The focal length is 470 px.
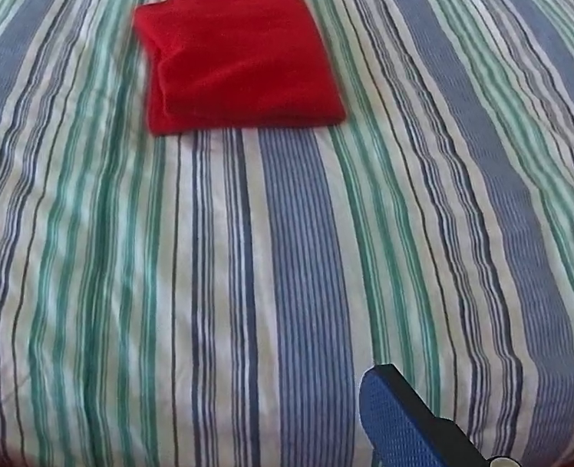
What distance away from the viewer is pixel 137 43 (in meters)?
0.48

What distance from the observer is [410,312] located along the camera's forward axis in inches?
13.15

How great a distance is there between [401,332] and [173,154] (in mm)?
240

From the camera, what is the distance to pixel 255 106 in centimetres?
41.0

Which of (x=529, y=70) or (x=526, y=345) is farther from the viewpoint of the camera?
(x=529, y=70)

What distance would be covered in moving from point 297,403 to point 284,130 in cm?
23.7

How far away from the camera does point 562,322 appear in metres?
0.34

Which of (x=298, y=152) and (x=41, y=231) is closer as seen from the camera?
(x=41, y=231)

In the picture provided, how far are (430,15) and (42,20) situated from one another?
0.50 m

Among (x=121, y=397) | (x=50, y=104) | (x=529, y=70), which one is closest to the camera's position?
(x=121, y=397)

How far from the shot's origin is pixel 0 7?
527mm

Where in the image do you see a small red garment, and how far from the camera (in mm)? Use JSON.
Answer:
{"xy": [238, 56], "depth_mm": 434}

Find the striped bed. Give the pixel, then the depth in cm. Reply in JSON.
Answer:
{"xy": [96, 223], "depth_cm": 35.0}

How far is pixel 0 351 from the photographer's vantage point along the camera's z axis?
0.29m

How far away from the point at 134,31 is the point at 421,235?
0.38 m

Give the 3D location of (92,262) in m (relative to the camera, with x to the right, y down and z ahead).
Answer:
(-0.145, 0.022, 0.333)

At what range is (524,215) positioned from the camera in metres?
0.39

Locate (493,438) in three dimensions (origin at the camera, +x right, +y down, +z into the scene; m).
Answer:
(0.168, 0.151, 0.316)

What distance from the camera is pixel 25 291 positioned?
1.028 ft
